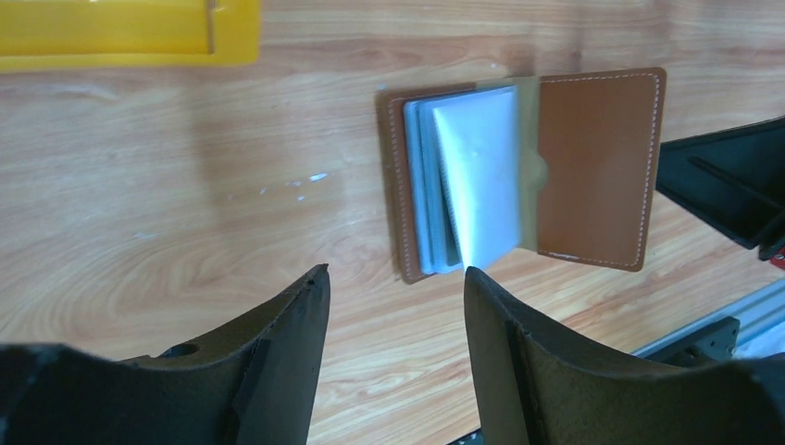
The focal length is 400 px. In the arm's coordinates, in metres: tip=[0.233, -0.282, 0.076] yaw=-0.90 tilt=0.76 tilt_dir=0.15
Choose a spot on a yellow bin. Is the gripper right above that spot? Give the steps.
Yellow bin: at (58, 32)
Spot straight below the gripper: (339, 230)
Error right in the picture ≈ -0.095 m
Error up in the picture ≈ 0.077 m
Picture right, in the arm's axes = (cos(yaw), sin(yaw)) = (cos(-0.90), sin(-0.90)) = (0.622, -0.783)
Picture up, in the arm's axes = (-sin(yaw), cos(yaw)) = (0.783, 0.622)
Move = error right × picture right + error up × picture up = -0.095 × (0.622, -0.783) + 0.077 × (0.783, 0.622) = (0.001, 0.122) m
New position = tip + move = (0.233, -0.282) + (0.001, 0.122) = (0.234, -0.160) m
Length of the move = √(0.001² + 0.122²) = 0.122 m
Lined up (within 0.02 m)? 0.122 ≥ 0.02, so no
